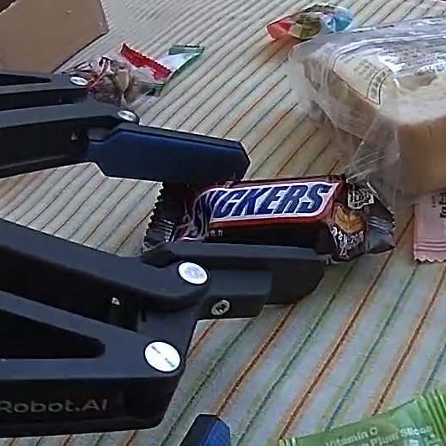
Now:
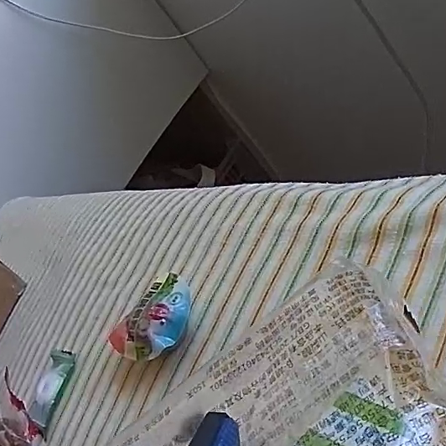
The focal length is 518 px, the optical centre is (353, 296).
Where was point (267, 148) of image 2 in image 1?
hidden
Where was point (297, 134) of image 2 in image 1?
hidden
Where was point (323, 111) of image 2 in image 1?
hidden
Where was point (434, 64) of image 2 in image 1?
hidden
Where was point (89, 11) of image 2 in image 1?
out of view
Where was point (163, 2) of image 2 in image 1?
out of view
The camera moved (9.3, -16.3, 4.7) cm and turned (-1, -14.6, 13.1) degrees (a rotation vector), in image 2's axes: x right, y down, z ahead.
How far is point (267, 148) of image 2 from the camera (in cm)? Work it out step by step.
Match in image 1: hidden, so can't triangulate
Depth ≈ 78.9 cm
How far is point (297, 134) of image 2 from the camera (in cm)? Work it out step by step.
Match in image 1: hidden, so can't triangulate
Depth ≈ 72.7 cm
